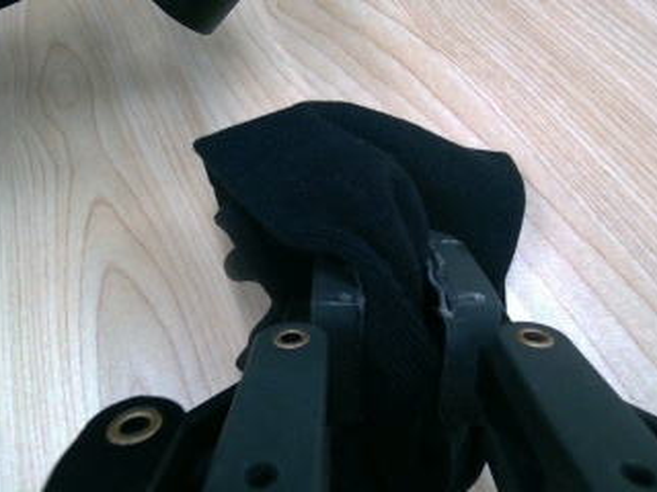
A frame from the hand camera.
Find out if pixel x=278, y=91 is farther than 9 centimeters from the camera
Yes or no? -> Yes
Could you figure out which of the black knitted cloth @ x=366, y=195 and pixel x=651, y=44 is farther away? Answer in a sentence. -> Of the black knitted cloth @ x=366, y=195 and pixel x=651, y=44, the one with the larger depth is pixel x=651, y=44.
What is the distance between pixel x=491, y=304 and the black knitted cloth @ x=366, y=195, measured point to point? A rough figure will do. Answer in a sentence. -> The Euclidean distance from pixel x=491, y=304 to the black knitted cloth @ x=366, y=195 measures 3 centimeters.
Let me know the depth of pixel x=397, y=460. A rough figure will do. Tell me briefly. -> Pixel x=397, y=460 appears at a camera distance of 8 centimeters.
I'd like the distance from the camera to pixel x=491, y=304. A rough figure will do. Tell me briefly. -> Measured from the camera, pixel x=491, y=304 is 7 centimeters away.
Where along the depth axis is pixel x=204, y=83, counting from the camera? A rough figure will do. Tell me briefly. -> Pixel x=204, y=83 sits 17 centimeters from the camera.
